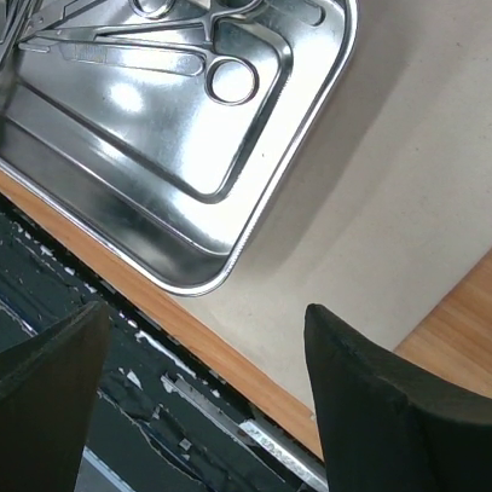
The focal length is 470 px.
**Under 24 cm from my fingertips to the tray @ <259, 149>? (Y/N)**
Y.

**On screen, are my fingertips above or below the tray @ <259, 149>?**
Below.

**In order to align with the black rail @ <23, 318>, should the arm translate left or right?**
Left.

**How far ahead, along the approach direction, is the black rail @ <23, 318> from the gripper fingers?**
0.108 m.

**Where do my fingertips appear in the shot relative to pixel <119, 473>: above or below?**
Above.

